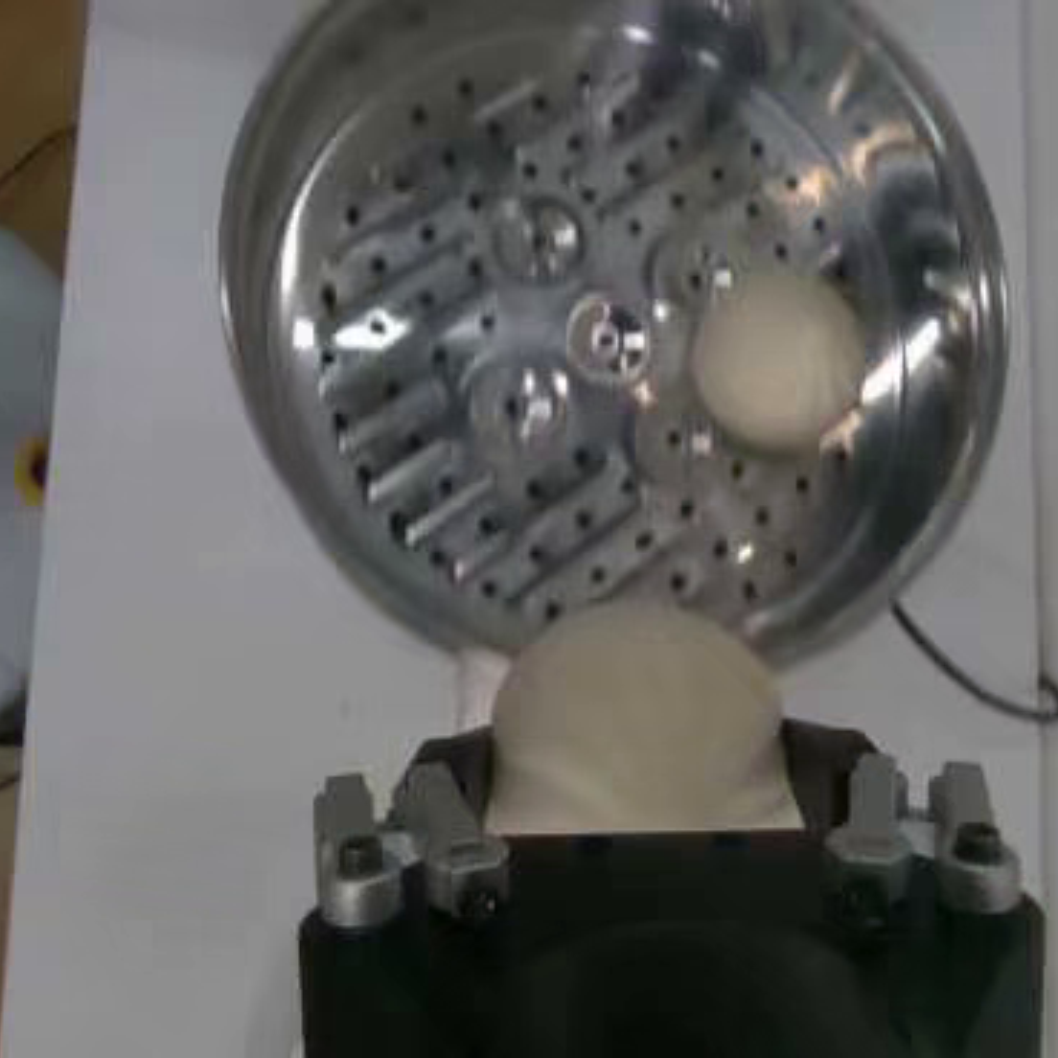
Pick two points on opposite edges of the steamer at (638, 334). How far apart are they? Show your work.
Physical size: about 28.7 cm
Edge pixels: (228, 334), (1007, 334)
Size in the image = 1007 - 228 = 779 px
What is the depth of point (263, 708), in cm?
51.1
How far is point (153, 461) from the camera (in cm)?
51.3
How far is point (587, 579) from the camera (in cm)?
40.5
